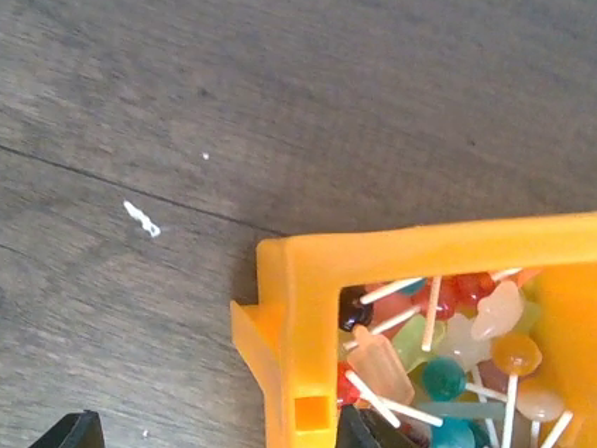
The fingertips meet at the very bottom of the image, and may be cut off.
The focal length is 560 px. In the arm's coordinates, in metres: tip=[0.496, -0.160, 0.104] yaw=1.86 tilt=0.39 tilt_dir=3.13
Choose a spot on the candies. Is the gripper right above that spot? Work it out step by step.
Candies: pixel (453, 363)
Where the gripper would land: (188, 329)
Error right in the image ≈ 0.088 m
Error up in the image ≈ -0.012 m
Image right, in the arm's axes = (cos(yaw), sin(yaw)) = (cos(1.86), sin(1.86)) = (-0.285, 0.958)
Image up, in the arm's axes = (-sin(yaw), cos(yaw)) = (-0.958, -0.285)
Move = error right × image right + error up × image up = 0.088 × (-0.285, 0.958) + (-0.012) × (-0.958, -0.285) = (-0.014, 0.088) m
Goal = tip + move = (0.496, -0.160) + (-0.014, 0.088) = (0.482, -0.072) m
Length of the move = √((-0.014)² + 0.088²) = 0.089 m
Lined up (within 0.02 m)? 0.089 ≥ 0.02, so no
